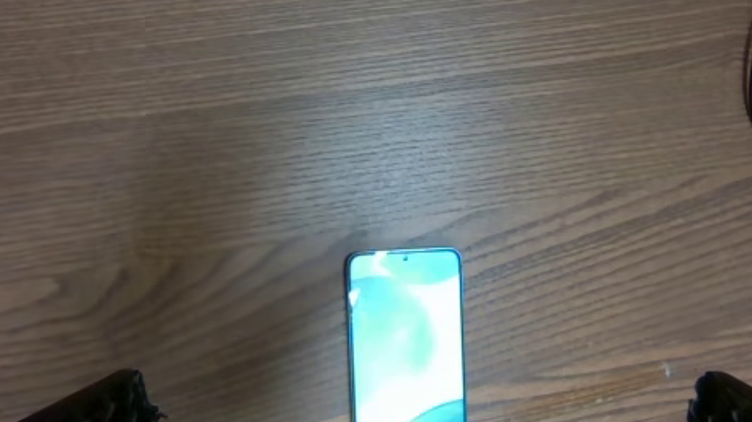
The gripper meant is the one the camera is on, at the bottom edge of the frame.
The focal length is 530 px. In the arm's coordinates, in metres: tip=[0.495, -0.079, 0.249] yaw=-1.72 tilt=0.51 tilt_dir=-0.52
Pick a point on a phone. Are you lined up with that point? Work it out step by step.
Phone: at (403, 284)
Where the gripper would land: (326, 273)
Gap right in the image ≈ 0.048 m
Gap up in the image ≈ -0.006 m
Image right, in the arm's axes = (cos(yaw), sin(yaw)) = (cos(-1.72), sin(-1.72)) = (-0.149, -0.989)
Image up, in the arm's axes = (-sin(yaw), cos(yaw)) = (0.989, -0.149)
Move = gap right × image right + gap up × image up = 0.048 × (-0.149, -0.989) + (-0.006) × (0.989, -0.149) = (-0.013, -0.047) m
New position = tip + move = (0.495, -0.079) + (-0.013, -0.047) = (0.482, -0.126) m
Length of the move = √((-0.013)² + (-0.047)²) = 0.049 m
Lined up (within 0.02 m)? 0.049 ≥ 0.02, so no
